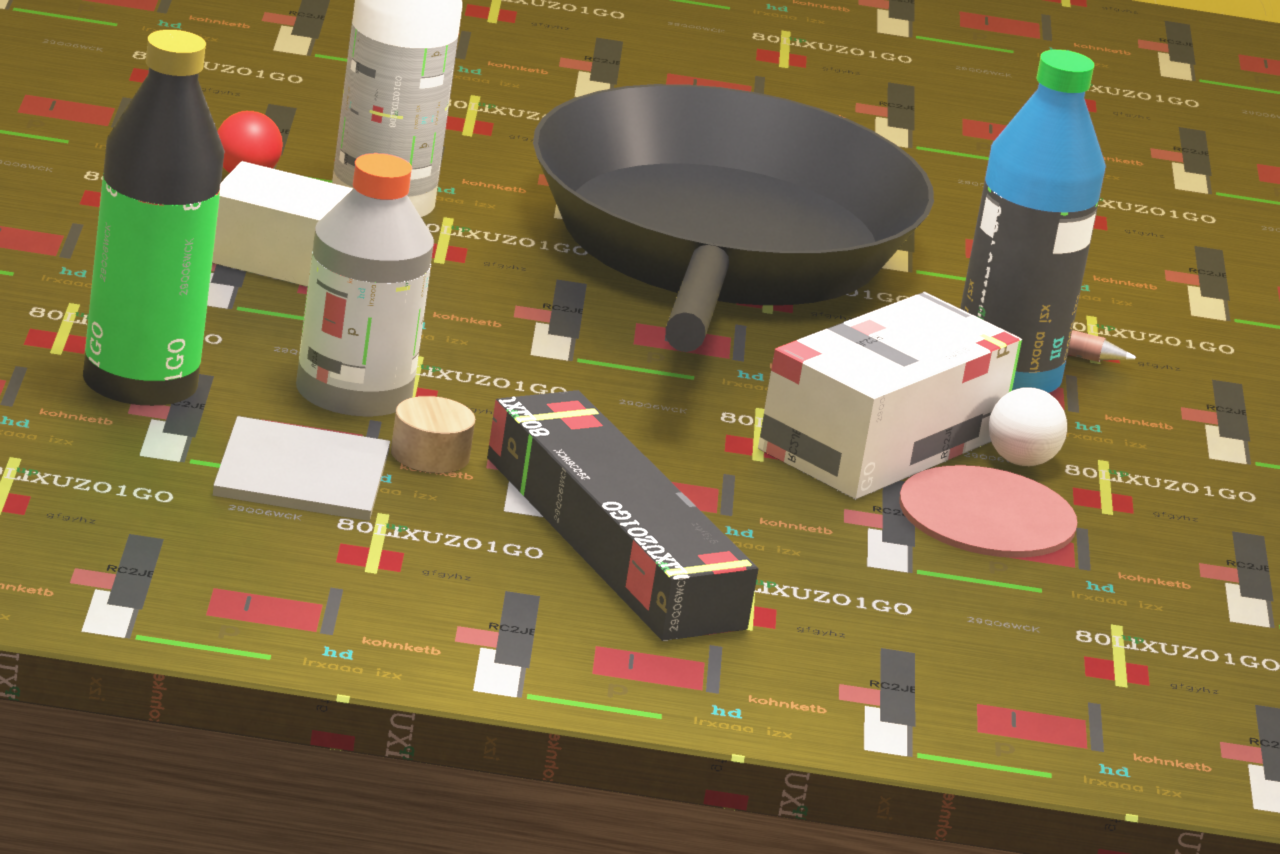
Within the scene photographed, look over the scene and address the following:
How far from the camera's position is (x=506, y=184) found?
2845mm

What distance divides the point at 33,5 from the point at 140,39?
78 mm

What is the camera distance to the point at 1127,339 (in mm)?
2774

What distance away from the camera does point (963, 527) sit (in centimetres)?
251.7

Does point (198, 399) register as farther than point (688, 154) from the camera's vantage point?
No

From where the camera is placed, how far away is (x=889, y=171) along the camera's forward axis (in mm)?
2861

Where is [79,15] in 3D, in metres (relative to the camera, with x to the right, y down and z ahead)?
(-0.353, -0.259, 2.985)

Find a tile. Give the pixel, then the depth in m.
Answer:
(302,468), 2.465 m

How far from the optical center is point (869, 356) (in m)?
2.554

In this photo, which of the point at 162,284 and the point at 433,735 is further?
the point at 162,284

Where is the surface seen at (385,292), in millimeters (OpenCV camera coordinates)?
(-135, -71, 2510)

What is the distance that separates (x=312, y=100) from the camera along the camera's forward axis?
2.917 metres

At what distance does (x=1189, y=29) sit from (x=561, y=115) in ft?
1.938

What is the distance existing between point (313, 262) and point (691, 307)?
205mm

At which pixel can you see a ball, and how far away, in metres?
(250,140), 2.773 metres

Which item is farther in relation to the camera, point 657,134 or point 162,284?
point 657,134

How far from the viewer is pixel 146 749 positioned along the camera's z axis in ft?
11.269

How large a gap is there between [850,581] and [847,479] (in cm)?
9.9

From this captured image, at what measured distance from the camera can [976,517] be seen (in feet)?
8.301
